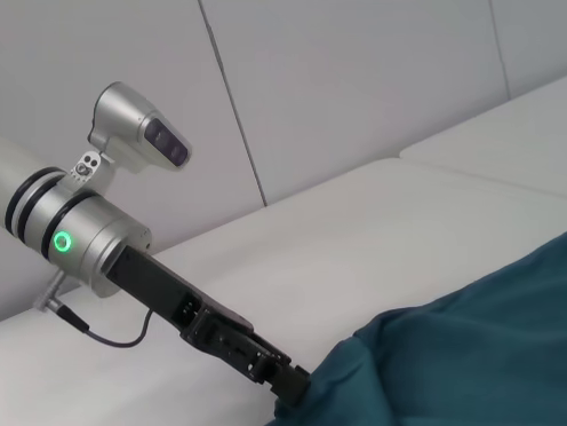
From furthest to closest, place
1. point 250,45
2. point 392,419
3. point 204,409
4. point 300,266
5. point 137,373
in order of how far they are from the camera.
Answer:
point 250,45, point 300,266, point 137,373, point 204,409, point 392,419

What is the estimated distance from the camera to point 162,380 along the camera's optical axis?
552 mm

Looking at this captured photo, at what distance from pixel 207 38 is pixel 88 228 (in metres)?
0.434

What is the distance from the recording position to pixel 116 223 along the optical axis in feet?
1.450

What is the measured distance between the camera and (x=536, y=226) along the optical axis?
0.600 m

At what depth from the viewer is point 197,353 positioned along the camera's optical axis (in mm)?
577

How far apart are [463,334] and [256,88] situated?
1.556 ft

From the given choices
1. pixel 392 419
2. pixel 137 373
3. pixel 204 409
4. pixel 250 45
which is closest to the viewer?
pixel 392 419

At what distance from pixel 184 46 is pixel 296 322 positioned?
387 millimetres

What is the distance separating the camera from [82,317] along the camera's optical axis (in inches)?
28.50

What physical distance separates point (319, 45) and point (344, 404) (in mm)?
541

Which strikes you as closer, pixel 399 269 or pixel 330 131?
pixel 399 269

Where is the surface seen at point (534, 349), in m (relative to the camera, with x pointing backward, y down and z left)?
(-0.433, 0.083, -0.153)

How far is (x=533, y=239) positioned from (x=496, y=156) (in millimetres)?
227

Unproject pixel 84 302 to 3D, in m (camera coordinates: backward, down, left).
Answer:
(-0.763, 0.099, 0.220)

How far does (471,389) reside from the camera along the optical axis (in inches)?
16.29

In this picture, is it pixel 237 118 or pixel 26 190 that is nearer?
pixel 26 190

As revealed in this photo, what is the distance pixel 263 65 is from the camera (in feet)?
2.770

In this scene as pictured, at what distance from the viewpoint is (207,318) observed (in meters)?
0.415

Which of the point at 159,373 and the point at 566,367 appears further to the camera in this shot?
the point at 159,373

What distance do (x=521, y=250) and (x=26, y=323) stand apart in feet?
1.689

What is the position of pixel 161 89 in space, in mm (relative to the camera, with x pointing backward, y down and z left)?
(-806, -144, 143)

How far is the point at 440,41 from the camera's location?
0.921m
